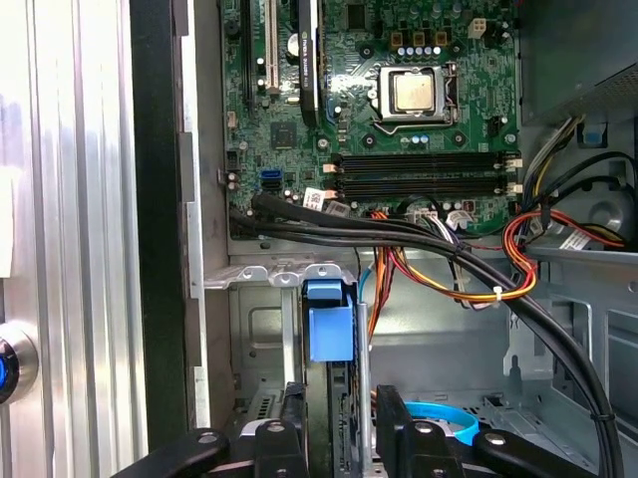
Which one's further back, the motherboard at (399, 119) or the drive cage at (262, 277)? The more distant is the motherboard.
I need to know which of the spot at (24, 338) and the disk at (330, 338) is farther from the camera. The spot at (24, 338).
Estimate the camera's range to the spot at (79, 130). Around 346 mm.
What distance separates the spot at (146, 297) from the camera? I'd say 174 mm.
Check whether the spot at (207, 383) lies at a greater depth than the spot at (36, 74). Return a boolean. False
